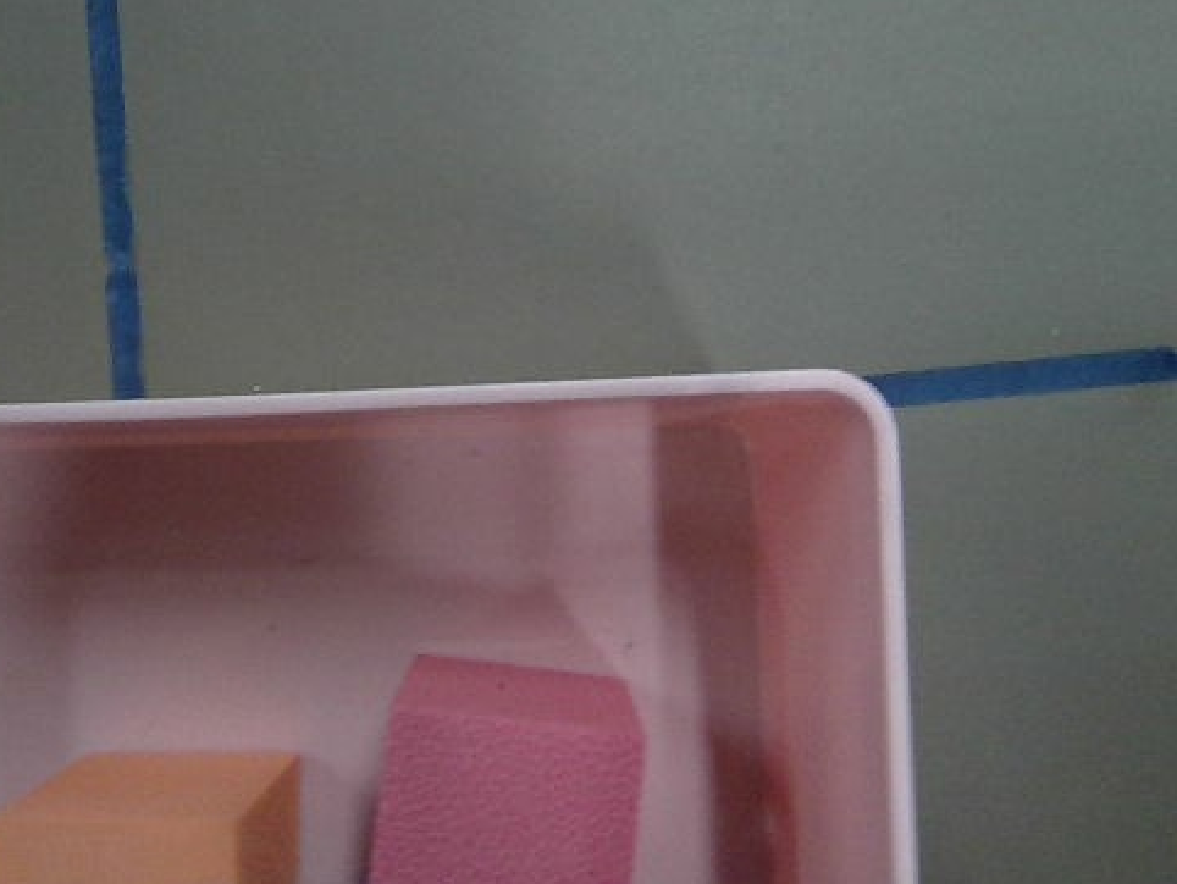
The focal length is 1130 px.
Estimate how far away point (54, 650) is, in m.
0.34
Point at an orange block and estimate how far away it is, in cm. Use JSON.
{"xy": [125, 819], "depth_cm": 27.2}
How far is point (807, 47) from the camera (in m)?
0.34
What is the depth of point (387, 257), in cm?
34.5
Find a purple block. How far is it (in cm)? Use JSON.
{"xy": [516, 763], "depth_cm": 26.5}
